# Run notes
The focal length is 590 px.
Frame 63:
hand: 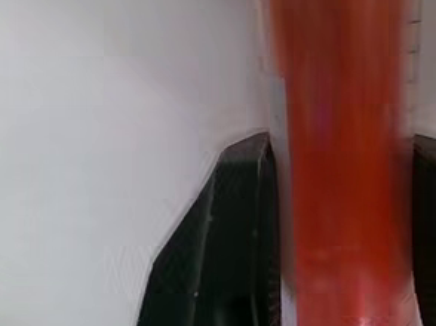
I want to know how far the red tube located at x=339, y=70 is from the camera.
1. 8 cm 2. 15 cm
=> 1.
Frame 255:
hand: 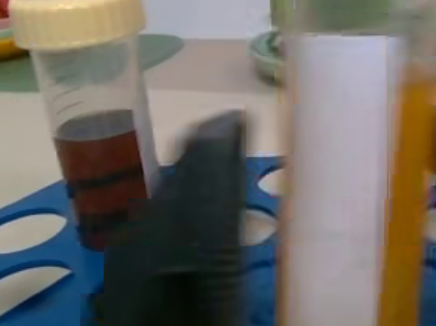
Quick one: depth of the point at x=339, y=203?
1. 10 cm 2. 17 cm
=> 1.
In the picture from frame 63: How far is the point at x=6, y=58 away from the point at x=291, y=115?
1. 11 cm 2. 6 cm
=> 2.
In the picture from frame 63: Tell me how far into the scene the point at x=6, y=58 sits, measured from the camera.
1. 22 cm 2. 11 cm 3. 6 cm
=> 2.
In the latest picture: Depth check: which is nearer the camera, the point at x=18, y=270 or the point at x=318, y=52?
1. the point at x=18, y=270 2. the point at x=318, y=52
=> 2.
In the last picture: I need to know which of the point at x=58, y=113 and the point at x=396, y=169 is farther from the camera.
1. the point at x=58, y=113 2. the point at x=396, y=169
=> 1.
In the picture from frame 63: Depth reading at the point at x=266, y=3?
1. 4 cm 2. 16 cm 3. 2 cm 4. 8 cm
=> 4.
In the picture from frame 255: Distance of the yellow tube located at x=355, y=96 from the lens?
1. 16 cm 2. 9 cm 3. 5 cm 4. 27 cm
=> 2.
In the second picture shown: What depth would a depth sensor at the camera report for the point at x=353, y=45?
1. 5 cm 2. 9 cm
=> 2.
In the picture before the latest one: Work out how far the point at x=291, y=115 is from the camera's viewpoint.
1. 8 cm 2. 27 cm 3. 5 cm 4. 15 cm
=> 1.
